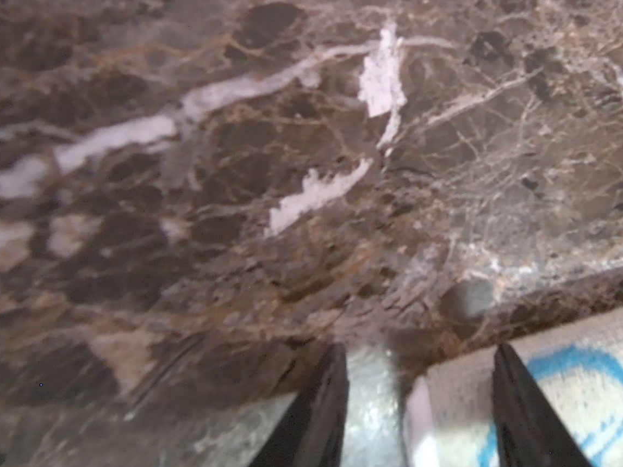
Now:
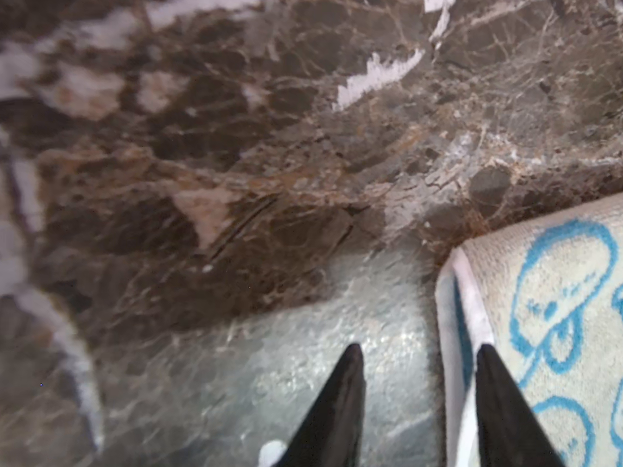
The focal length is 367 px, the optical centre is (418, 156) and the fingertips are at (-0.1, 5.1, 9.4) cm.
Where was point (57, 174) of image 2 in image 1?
out of view
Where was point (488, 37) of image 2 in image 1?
[452, 136]
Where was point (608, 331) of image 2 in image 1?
out of view
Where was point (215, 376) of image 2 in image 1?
out of view
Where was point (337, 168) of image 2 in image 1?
[274, 298]
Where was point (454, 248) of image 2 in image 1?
[420, 380]
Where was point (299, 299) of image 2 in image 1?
[236, 445]
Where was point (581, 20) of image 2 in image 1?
[572, 102]
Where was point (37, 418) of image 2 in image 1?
out of view
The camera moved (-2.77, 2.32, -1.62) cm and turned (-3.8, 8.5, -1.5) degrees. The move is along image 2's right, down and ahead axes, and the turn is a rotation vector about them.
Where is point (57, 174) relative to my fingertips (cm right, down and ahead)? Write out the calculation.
Same point in image 1: out of view, so can't triangulate
Depth by eye ~ 8.1 cm
Right of the camera = (x - centre x) * depth / focal length = (57 - 418) * 8.1 / 367 = -8.0 cm
Down from the camera = (y - centre y) * depth / focal length = (174 - 156) * 8.1 / 367 = 0.4 cm
Offset = (right, down, depth) - fingertips = (-8.0, 0.4, 8.1) - (-0.1, 5.1, 9.4) = (-7.9, -4.7, -1.3) cm
Between the fingers? no
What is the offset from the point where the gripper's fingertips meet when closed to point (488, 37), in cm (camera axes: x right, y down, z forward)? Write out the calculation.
Same point in image 1: (452, 136)
Lens distortion: small
Corrected for the turn = (452, 136) rotated by (3.8, -8.5, 1.5) degrees = (398, 112)
Disparity in x = 398 - 488 = -90 px
Pixels from centre = 398 - 418 = -20 px
Depth = (focal length * move right - pixels from centre * move ahead) / disparity = (367 * (-2.77) - (-20) * (-1.62)) / (-90) = (-1016.59 - 32.4) / (-90) = -1048.99 / (-90) = 11.7 cm
Right of the camera ~ 2.3 cm
Down from the camera ~ -3.5 cm
Offset = (right, down, depth) - fingertips = (2.3, -3.5, 11.7) - (-0.1, 5.1, 9.4) = (2.4, -8.6, 2.3) cm
Between the fingers? no
